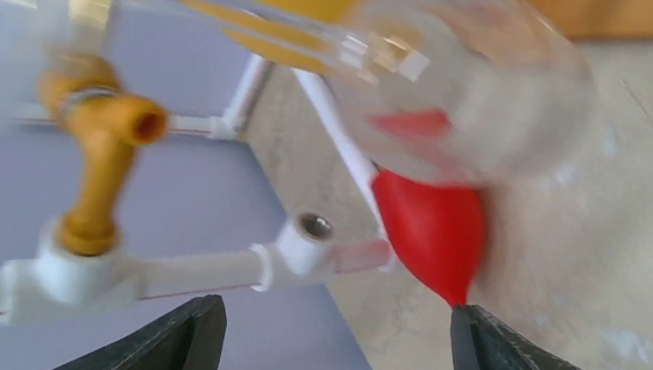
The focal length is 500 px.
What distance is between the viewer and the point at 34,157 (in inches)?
21.60

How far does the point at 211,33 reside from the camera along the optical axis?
2.261 feet

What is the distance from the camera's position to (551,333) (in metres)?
0.084

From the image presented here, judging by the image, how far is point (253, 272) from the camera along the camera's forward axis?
338 mm

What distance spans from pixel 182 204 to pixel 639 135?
0.465 meters

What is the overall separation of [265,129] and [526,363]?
1.951 ft

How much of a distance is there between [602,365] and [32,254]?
1.682ft

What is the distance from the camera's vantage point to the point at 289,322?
52.2 cm

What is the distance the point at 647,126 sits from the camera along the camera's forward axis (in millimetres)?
301

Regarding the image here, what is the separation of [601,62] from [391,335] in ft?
1.015

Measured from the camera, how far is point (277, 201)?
2.106ft

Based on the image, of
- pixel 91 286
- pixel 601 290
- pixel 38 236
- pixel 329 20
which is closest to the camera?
pixel 329 20

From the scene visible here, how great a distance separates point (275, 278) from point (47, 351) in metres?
0.269

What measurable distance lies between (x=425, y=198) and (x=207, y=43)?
17.84 inches

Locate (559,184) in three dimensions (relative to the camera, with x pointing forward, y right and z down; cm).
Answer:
(34.9, 16.7, 0.0)

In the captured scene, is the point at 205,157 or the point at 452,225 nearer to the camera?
the point at 452,225

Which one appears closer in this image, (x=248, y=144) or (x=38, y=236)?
(x=38, y=236)

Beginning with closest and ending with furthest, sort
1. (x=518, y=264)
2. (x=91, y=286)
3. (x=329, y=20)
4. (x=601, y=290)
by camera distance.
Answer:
(x=329, y=20) < (x=91, y=286) < (x=601, y=290) < (x=518, y=264)

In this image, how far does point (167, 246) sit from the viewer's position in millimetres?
537

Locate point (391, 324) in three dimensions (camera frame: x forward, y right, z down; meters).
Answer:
(0.489, 0.065, 0.136)

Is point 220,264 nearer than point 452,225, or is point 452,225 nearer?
point 220,264

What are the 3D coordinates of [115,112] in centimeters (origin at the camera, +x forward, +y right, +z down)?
(21.3, -8.8, -3.0)

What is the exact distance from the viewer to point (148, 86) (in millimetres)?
688
